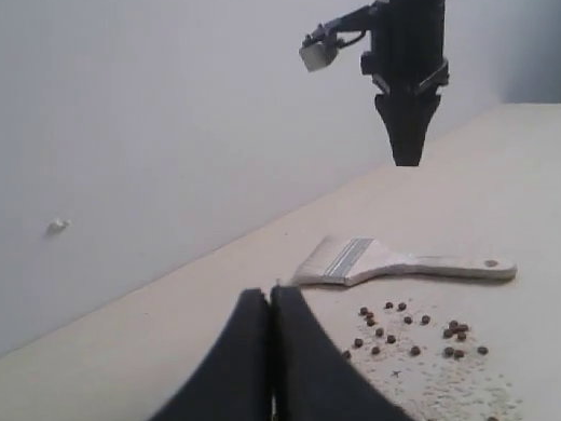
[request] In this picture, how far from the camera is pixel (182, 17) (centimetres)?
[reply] 65.3
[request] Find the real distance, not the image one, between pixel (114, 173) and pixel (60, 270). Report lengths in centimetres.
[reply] 13.7
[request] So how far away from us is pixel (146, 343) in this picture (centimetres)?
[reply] 59.3
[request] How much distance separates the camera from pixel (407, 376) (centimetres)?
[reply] 44.8
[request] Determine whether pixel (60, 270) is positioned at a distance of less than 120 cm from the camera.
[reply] Yes
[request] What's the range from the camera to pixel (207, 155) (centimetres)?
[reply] 72.5
